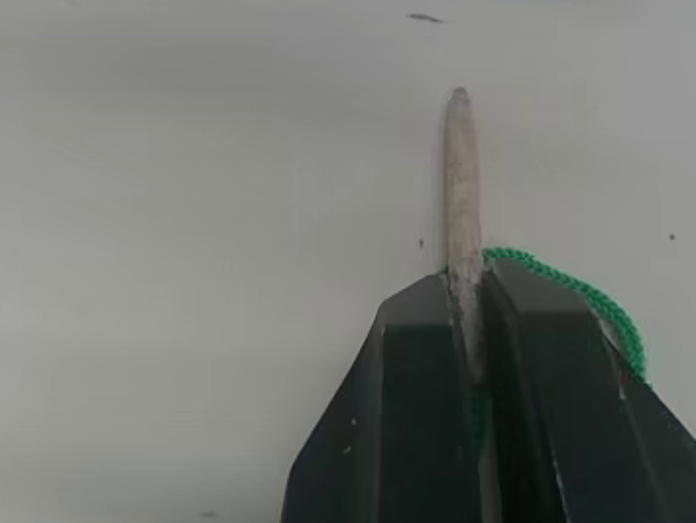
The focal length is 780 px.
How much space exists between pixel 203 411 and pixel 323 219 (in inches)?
1.20

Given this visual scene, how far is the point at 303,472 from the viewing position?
0.224ft

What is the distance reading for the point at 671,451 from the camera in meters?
0.07

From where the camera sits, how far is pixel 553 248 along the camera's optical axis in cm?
10.4

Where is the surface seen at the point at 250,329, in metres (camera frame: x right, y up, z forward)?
(-0.012, -0.009, 0.101)

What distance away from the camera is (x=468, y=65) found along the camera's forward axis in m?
0.12

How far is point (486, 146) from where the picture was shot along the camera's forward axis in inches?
4.44

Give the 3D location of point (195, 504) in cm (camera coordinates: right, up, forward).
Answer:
(-1.8, -2.8, 9.2)

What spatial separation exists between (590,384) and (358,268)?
4.3 cm

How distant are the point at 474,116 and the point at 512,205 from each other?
1.7 cm

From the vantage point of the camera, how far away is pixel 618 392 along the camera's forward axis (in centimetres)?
6.8

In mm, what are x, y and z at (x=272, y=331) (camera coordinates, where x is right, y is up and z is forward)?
(-10, -9, 101)

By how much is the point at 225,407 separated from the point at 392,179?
0.129ft

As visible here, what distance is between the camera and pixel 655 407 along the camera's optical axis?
0.222 ft

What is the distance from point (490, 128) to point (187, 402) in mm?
58

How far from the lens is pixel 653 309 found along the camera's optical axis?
10.0cm

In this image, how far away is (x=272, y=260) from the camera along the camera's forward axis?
0.11m
